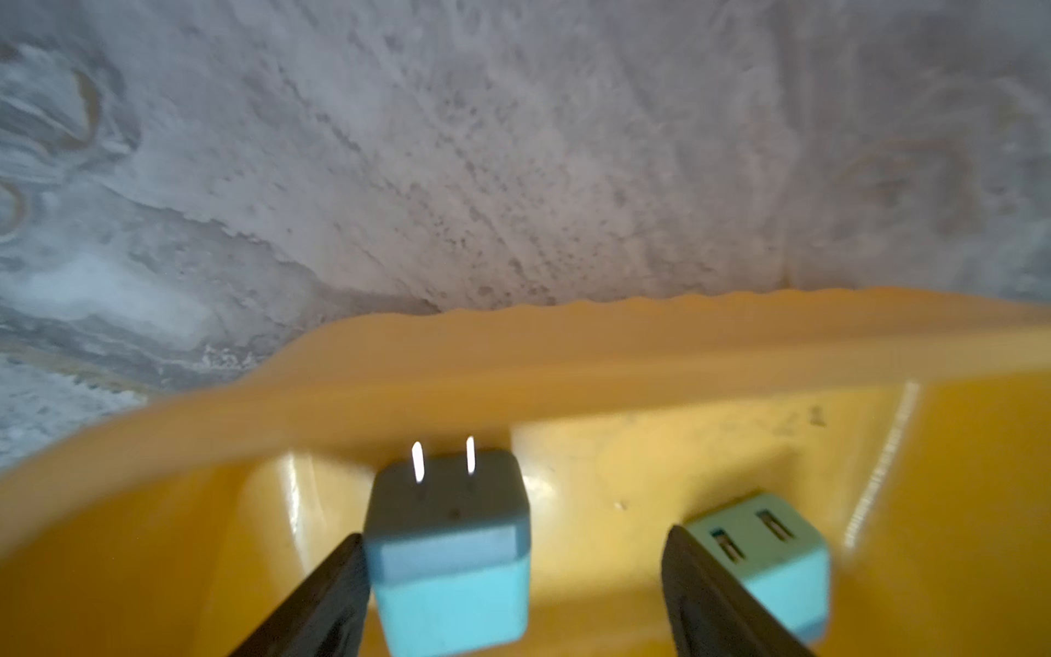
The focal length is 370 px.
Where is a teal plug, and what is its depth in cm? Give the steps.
Location: (449, 563)
Opposite edges: (366, 556), (530, 550)
Size in pixels = sqrt((530 - 366)^2 + (556 - 550)^2) = 164 px
True size ≈ 3.9 cm
Distance = focal length * true size / size in pixels = 370 * 3.9 / 164 = 8.8 cm
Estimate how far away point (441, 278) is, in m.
0.094
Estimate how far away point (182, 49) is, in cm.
7.1
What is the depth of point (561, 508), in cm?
12.5
